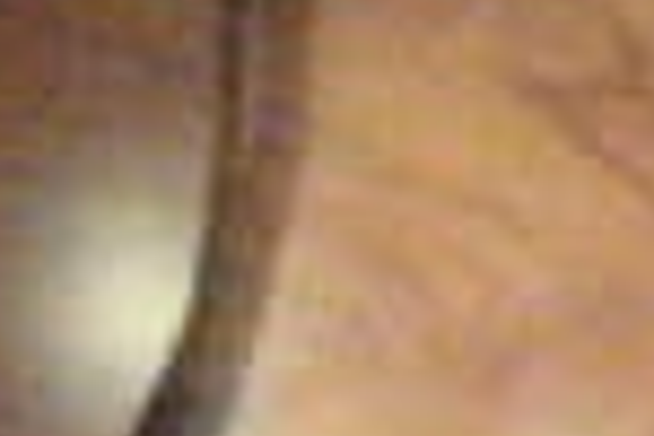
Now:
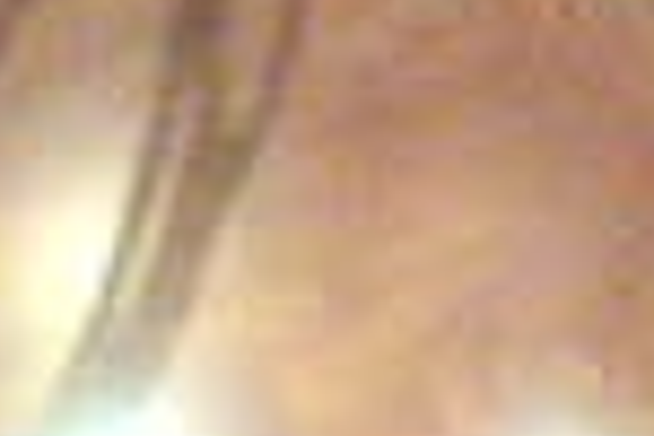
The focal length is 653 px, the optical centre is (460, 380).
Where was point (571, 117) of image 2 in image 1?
out of view
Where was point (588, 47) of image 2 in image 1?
out of view
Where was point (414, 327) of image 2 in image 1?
out of view
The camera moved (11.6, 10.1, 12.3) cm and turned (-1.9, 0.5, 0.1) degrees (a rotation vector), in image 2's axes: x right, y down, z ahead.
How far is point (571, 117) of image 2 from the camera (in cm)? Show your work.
In image 1: out of view, so can't triangulate
Depth by eye ≈ 14.6 cm
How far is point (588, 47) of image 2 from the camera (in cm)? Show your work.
In image 1: out of view, so can't triangulate
Depth by eye ≈ 14.1 cm
